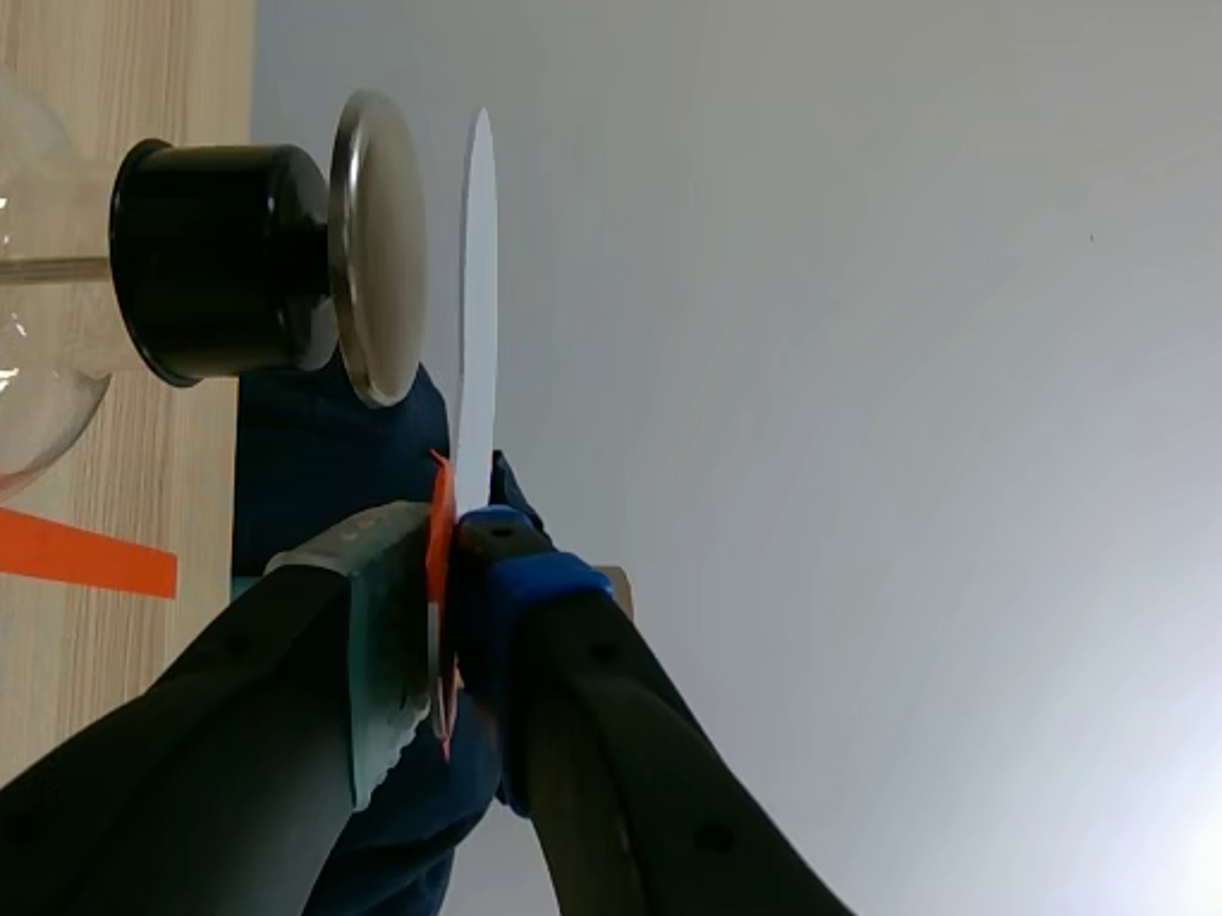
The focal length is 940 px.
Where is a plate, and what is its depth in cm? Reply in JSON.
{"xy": [376, 247], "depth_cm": 13.7}
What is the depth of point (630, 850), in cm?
6.6
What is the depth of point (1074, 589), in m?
1.131
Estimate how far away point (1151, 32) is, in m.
0.851
